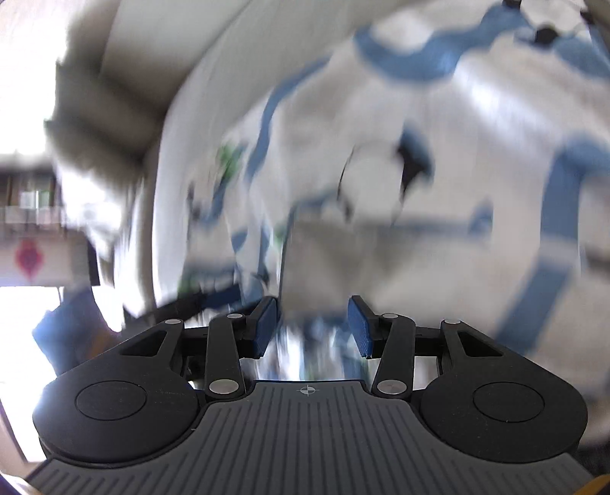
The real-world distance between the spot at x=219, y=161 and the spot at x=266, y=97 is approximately 12 cm.
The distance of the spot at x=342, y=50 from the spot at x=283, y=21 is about 15 cm.
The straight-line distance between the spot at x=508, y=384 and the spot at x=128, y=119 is 95 cm.
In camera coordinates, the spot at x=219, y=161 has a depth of 38 cm.
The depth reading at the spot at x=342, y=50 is 22 cm.
